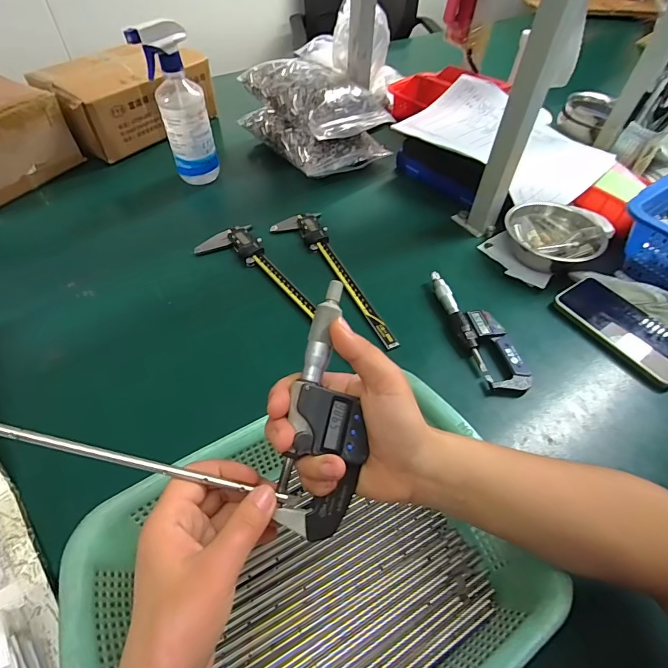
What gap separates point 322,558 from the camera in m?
0.32

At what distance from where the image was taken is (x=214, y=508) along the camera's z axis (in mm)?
249

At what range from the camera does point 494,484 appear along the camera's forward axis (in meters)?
0.24

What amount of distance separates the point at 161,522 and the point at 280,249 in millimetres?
442

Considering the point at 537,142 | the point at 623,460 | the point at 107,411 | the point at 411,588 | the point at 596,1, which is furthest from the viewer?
the point at 596,1

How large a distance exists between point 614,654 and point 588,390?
237 mm

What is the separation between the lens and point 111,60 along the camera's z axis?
749mm

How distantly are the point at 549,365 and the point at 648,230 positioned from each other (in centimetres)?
22.0

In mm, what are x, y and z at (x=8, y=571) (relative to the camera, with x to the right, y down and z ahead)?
(-260, 190, 322)

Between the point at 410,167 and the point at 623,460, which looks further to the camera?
the point at 410,167

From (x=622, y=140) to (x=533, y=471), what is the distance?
0.71 meters

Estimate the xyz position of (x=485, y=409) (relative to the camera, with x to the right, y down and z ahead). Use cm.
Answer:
(16.1, 8.0, 42.6)

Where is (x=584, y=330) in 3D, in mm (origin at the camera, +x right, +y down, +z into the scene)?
(309, -4, 497)

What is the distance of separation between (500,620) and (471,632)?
0.03 meters

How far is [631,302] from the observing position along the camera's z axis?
514mm

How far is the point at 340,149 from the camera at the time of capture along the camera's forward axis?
2.280ft

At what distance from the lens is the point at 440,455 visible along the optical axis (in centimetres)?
24.2

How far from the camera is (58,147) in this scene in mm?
683

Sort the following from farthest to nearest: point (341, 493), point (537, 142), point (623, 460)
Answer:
point (537, 142), point (623, 460), point (341, 493)

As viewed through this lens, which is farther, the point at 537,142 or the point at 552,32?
the point at 537,142

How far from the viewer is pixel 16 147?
0.63m

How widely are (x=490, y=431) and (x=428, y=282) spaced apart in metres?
0.22

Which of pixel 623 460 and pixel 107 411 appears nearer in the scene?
pixel 623 460
